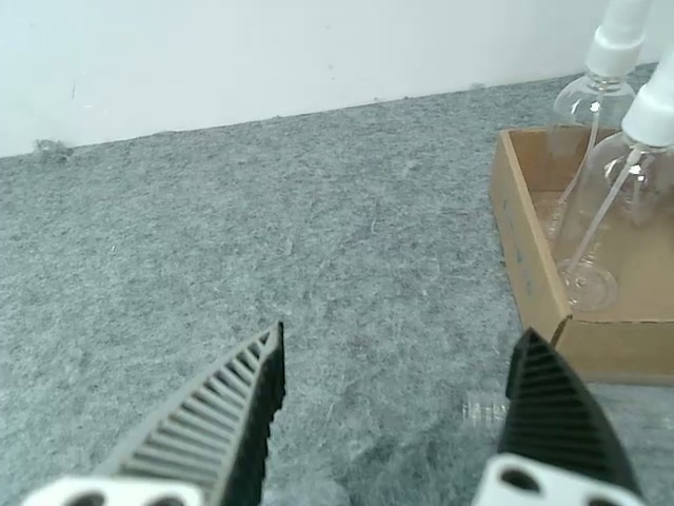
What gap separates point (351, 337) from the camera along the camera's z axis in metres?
0.305

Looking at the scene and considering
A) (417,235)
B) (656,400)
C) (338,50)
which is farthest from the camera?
(338,50)

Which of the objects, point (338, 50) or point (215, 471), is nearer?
point (215, 471)

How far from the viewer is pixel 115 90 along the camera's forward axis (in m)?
0.515

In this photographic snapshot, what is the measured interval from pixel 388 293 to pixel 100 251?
0.236 m

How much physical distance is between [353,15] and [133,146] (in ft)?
0.872

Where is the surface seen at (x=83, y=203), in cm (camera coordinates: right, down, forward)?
(-23.1, -4.9, 43.7)

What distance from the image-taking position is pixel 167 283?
0.353 metres

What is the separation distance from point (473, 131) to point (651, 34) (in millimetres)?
250

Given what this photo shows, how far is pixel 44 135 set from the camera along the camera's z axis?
1.765 feet

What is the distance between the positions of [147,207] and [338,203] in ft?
0.557

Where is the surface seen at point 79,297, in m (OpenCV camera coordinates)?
(-0.190, 0.030, 0.353)

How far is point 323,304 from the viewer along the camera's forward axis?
0.325m

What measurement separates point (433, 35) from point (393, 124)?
0.380ft

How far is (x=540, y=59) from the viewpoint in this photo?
20.82 inches

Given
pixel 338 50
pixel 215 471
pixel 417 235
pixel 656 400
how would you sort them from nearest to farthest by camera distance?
pixel 215 471 < pixel 656 400 < pixel 417 235 < pixel 338 50

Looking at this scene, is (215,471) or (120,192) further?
(120,192)

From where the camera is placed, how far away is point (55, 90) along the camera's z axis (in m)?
0.513

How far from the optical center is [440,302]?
1.038 ft

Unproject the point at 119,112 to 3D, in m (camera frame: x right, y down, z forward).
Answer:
(-0.240, -0.161, 0.529)

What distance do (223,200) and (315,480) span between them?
249 millimetres

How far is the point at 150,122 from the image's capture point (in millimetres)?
533

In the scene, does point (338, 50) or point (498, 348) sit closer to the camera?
point (498, 348)
